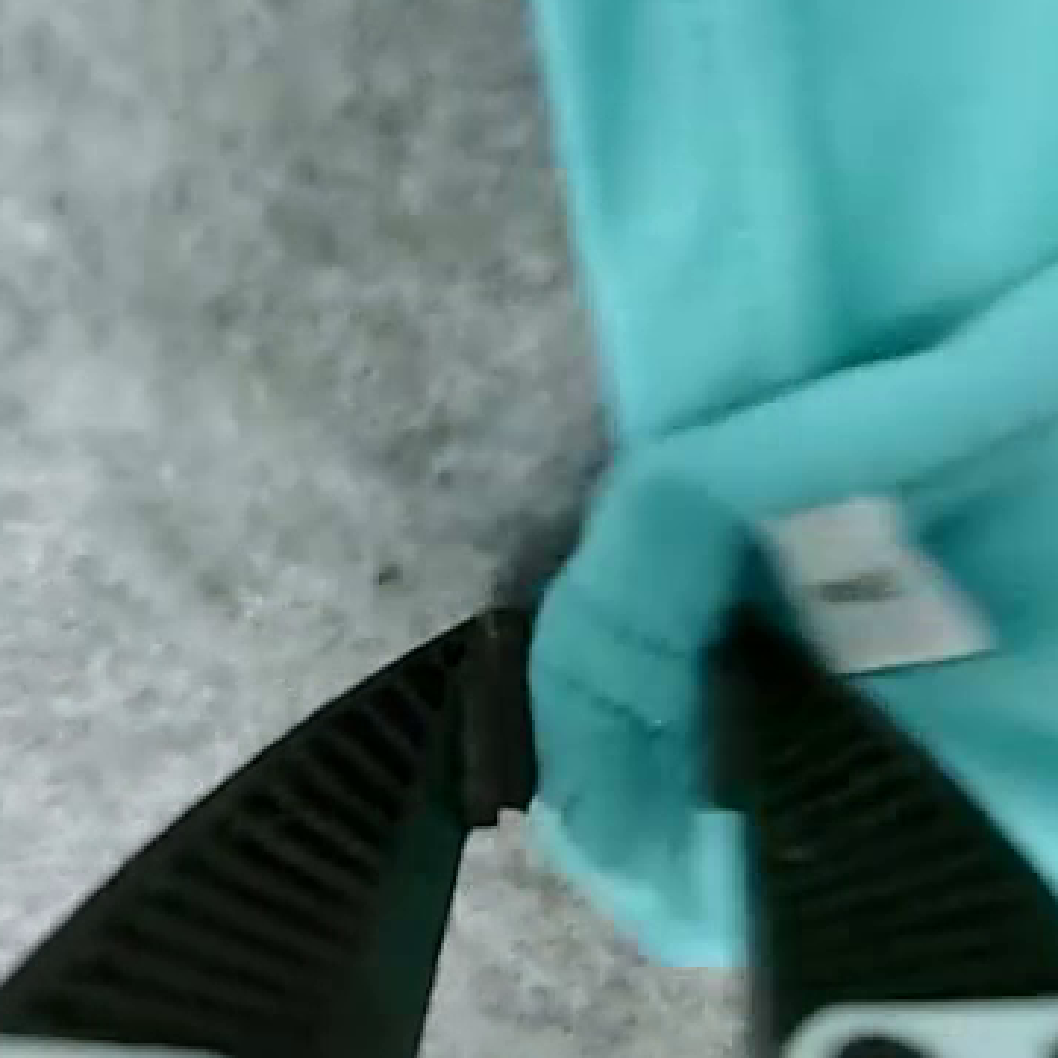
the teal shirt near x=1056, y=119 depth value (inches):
4
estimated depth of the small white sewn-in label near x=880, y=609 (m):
0.11
